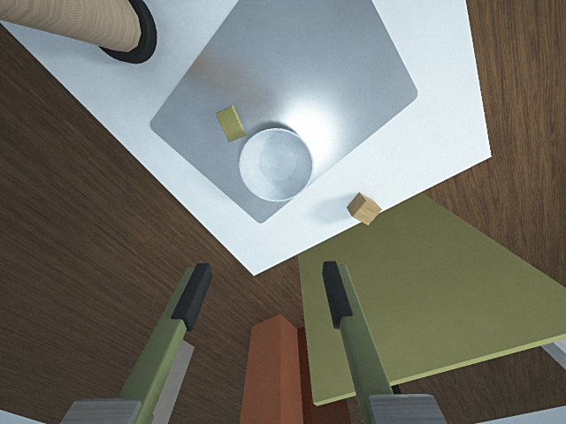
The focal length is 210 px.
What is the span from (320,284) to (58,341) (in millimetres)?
2445

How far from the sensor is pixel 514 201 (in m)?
1.147

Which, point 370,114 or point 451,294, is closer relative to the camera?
point 370,114

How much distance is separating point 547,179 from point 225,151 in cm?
166.1

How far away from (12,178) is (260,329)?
172.4 centimetres

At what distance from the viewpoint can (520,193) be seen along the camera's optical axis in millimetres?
1122

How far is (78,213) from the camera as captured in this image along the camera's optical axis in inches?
45.89

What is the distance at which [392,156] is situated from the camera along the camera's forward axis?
396mm

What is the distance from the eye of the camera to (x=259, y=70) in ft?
1.074

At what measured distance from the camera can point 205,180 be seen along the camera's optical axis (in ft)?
1.368

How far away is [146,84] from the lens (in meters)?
0.337

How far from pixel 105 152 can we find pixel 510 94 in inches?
73.75

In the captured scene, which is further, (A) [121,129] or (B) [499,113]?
(B) [499,113]

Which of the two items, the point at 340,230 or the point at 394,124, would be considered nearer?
the point at 394,124

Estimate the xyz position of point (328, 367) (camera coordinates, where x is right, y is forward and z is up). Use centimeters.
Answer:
(12.2, 55.2, -41.7)

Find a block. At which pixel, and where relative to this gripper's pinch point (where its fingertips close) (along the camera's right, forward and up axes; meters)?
[231,124], offset (-0.078, 0.224, 0.185)

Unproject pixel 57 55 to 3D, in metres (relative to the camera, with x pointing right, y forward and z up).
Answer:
(-0.348, 0.317, 0.242)

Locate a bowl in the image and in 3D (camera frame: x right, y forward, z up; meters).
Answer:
(276, 164), at (-0.013, 0.397, 0.091)

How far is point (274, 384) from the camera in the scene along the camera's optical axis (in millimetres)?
1225
